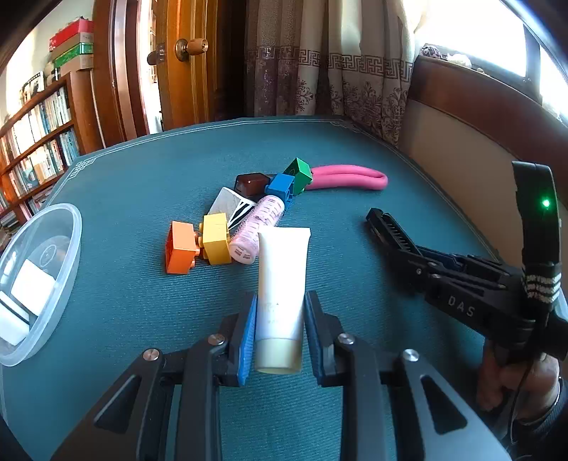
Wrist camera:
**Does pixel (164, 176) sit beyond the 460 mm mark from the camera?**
No

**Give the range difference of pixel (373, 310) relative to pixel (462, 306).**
Pixel (373, 310) sits 72 mm further back.

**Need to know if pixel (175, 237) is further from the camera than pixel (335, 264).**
No

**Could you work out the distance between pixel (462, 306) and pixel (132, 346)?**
Roughly 222 mm.

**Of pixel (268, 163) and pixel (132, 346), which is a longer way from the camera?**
Pixel (268, 163) is further away.

